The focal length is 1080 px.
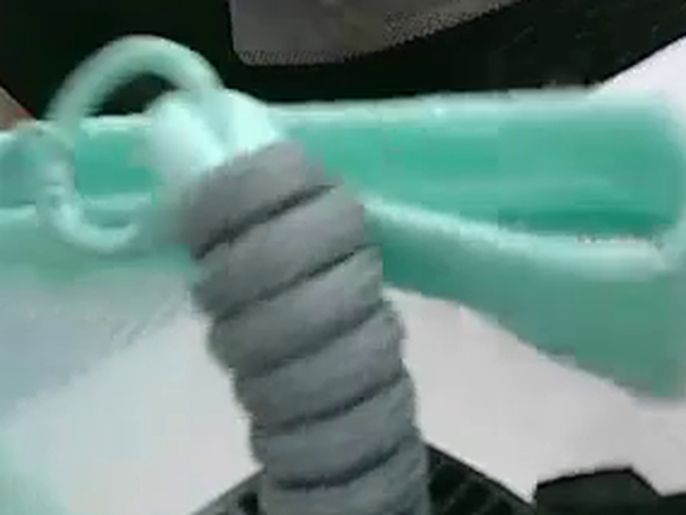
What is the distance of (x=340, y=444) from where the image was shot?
0.110m

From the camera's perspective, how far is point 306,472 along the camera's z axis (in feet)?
0.365

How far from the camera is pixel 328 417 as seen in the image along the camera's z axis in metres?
0.111

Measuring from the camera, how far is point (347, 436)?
110 millimetres

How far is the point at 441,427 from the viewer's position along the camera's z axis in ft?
1.397
